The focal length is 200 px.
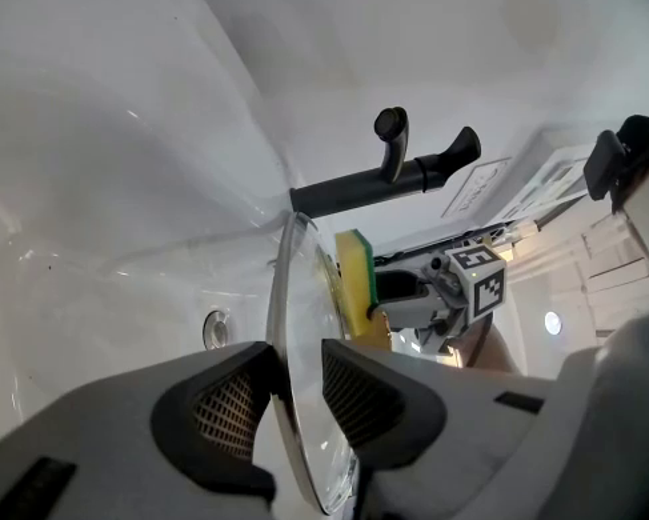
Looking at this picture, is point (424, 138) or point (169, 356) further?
point (424, 138)

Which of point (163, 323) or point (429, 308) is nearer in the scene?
point (163, 323)

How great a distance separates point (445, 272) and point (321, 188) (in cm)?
19.4

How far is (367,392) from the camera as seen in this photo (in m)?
0.07

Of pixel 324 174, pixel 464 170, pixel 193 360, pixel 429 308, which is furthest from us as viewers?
pixel 464 170

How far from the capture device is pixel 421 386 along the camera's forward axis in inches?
2.39

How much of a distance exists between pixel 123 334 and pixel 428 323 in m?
0.30

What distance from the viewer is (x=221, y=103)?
0.09m

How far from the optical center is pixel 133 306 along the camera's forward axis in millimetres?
109

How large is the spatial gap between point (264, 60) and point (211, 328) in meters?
0.27

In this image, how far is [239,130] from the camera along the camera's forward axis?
0.11 m

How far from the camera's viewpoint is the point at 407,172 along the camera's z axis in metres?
0.19

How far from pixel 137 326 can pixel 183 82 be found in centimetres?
16.4

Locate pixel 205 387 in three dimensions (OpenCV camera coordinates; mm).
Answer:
(-38, 43, 54)

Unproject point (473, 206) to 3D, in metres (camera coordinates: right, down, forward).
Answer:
(0.467, -0.155, 0.541)

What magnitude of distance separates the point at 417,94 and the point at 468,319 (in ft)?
0.91

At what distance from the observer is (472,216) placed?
0.61 meters

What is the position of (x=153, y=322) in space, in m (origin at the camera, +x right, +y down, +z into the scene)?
(-0.135, 0.054, 0.126)

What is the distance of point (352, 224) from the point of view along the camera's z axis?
1.587ft

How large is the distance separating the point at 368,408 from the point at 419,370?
0.081ft

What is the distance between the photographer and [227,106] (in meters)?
0.09

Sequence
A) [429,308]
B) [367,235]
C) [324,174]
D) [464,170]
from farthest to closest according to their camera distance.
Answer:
[367,235], [464,170], [324,174], [429,308]

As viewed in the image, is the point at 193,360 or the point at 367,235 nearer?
the point at 193,360
